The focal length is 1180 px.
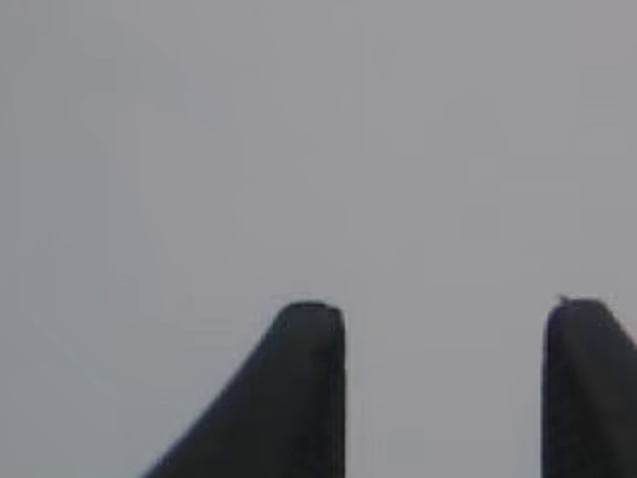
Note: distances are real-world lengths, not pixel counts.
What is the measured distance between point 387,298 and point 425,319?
0.027m

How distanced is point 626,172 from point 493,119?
0.088 metres

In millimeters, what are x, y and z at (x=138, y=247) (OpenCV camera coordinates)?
(-101, 4, 693)

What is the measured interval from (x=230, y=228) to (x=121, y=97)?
0.318 feet

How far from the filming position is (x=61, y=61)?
67.4cm

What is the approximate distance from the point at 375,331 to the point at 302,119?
13.0 centimetres

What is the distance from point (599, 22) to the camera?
69.5cm

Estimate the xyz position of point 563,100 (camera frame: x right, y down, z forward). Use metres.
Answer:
(0.147, -0.082, 0.700)

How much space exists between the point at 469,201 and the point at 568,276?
74 mm

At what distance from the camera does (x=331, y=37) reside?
2.240ft

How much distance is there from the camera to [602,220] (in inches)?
27.99

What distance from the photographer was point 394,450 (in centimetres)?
71.4

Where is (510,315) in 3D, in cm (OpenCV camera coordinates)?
(11.6, 4.6, 72.0)

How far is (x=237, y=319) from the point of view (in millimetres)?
695

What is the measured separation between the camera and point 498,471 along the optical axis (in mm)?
722

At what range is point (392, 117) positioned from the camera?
694 millimetres

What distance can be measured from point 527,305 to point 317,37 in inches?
7.92

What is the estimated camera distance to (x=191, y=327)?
2.292 ft
